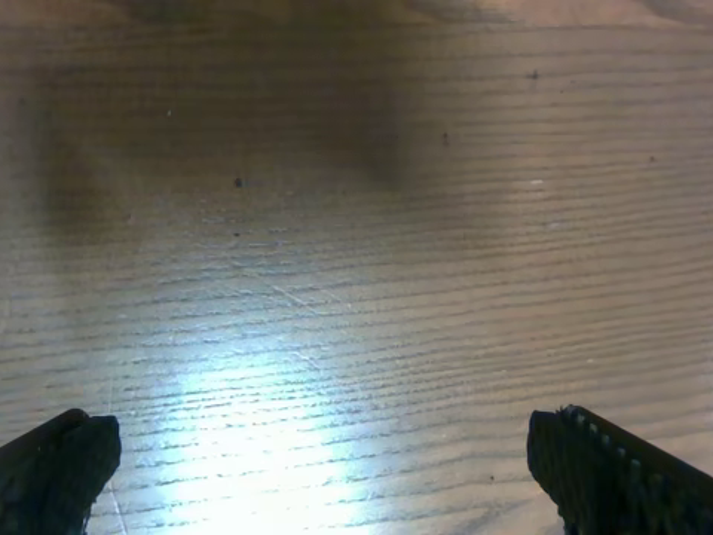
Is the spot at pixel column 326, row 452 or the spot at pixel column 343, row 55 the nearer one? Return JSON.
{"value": "spot at pixel column 343, row 55"}
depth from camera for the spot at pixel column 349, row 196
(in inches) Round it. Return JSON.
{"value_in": 6}
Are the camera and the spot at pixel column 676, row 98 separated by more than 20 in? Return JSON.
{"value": false}
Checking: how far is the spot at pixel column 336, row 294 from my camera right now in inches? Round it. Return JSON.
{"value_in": 6}
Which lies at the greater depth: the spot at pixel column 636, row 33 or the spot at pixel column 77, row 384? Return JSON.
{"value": "spot at pixel column 636, row 33"}
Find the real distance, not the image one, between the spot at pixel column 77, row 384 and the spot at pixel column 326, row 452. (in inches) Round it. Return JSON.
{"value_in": 3}
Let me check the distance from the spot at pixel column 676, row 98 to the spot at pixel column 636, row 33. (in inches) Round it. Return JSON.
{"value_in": 1}
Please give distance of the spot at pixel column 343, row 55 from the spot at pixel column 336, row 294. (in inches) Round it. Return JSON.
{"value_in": 3}
